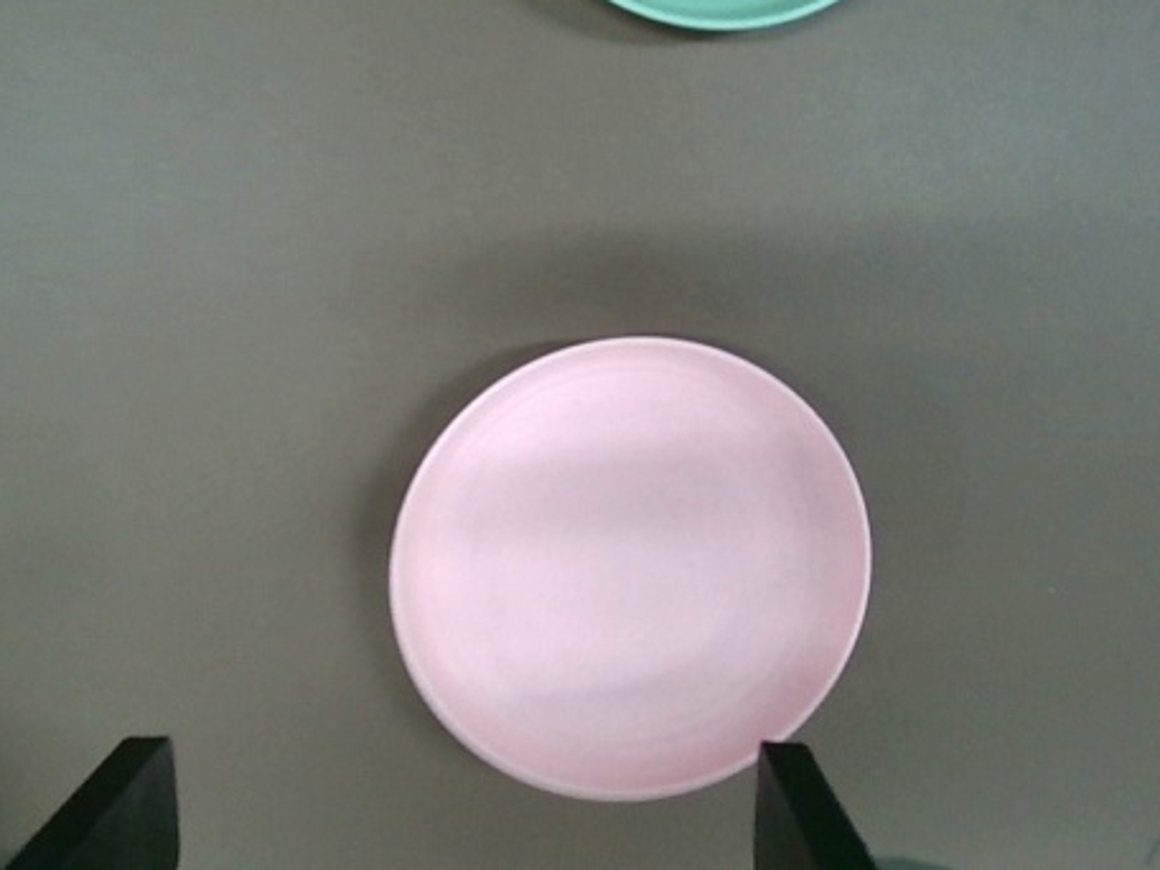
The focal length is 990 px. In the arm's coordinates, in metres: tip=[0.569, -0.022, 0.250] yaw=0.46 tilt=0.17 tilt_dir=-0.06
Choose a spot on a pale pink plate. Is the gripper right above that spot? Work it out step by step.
Pale pink plate: at (629, 571)
Where the gripper would land: (413, 486)
Offset right in the picture ≈ 0.092 m
Offset up in the picture ≈ -0.047 m
Picture right, in the arm's axes = (cos(yaw), sin(yaw)) = (cos(0.46), sin(0.46)) = (0.896, 0.444)
Picture up, in the arm's axes = (-sin(yaw), cos(yaw)) = (-0.444, 0.896)
Move = offset right × picture right + offset up × picture up = 0.092 × (0.896, 0.444) + (-0.047) × (-0.444, 0.896) = (0.103, -0.001) m
New position = tip + move = (0.569, -0.022) + (0.103, -0.001) = (0.672, -0.023) m
Length of the move = √(0.103² + (-0.001)²) = 0.103 m
Lined up (within 0.02 m)? 0.103 ≥ 0.02, so no
